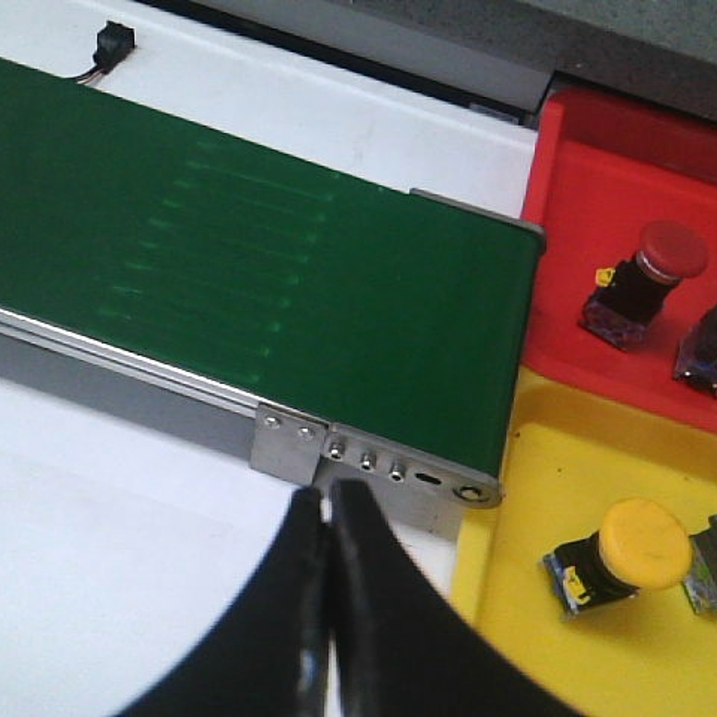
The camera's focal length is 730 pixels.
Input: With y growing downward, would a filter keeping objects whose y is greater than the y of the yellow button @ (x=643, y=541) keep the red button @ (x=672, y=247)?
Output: no
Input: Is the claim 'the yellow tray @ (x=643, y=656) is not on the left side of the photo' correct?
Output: yes
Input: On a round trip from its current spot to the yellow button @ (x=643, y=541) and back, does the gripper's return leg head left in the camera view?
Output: yes
